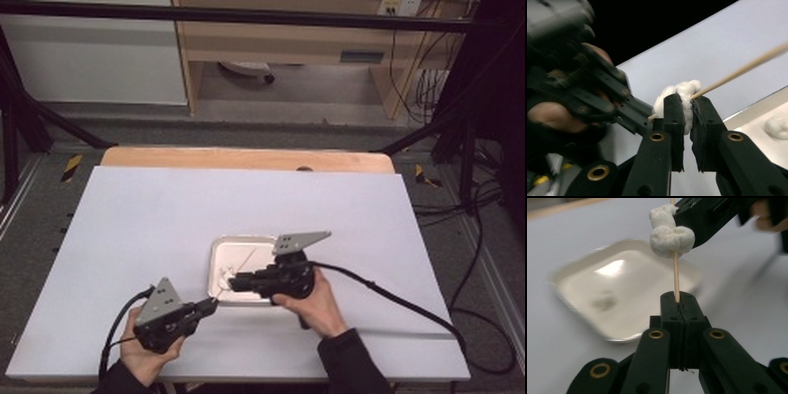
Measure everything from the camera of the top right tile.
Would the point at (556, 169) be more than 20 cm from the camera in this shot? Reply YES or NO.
YES.
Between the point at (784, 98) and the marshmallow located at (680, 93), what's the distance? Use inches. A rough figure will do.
6 in.
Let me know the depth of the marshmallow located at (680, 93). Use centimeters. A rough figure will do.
12 cm.
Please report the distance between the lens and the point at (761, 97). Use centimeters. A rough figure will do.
22 cm.
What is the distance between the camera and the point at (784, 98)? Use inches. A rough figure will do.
8 in.
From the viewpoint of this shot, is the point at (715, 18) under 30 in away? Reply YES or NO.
YES.
